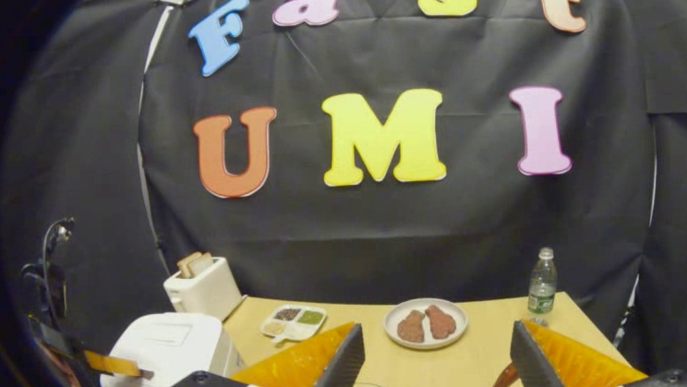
What's the z-distance of pixel [439, 348] from the camera?
Around 53.1 cm.
Looking at this photo, what's the depth of pixel [238, 280]?
Around 95.8 cm.
Which is the more faraway one, pixel [242, 380] or pixel [320, 262]?
Pixel [320, 262].
